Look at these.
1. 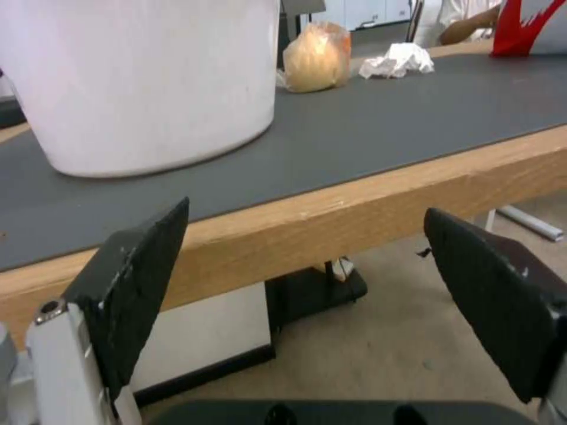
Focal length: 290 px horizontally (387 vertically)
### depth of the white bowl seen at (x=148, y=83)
16.7 cm

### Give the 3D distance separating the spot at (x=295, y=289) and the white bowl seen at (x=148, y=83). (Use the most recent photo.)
113.7 cm

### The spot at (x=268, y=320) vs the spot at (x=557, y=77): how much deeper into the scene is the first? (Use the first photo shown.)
73.4 cm

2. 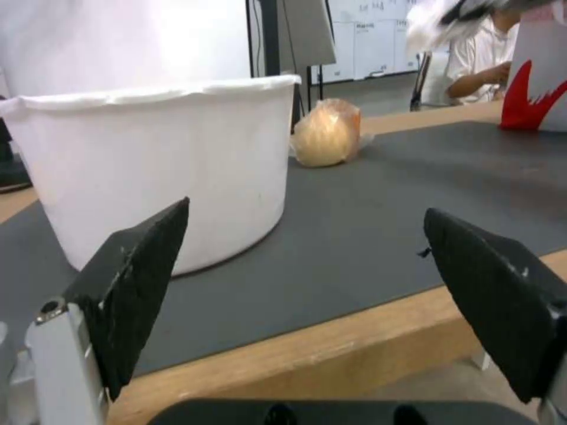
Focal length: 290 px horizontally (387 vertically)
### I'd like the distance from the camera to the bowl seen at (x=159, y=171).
16.5 cm

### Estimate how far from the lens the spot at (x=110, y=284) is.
7.3 cm

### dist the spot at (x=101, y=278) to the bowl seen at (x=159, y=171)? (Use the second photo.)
9.8 cm

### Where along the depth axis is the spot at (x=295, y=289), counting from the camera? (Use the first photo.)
125.4 cm

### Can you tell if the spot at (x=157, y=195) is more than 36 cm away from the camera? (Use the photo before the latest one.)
no

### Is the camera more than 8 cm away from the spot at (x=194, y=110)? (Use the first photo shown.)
yes

